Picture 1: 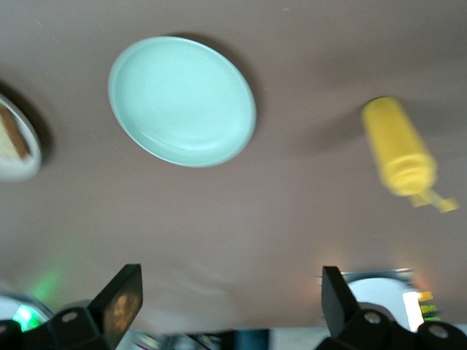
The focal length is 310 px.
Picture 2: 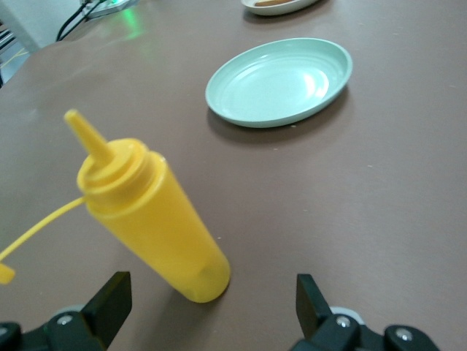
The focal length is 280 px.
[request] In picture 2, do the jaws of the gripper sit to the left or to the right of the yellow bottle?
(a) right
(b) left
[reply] a
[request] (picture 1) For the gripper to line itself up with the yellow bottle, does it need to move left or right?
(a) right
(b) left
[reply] a
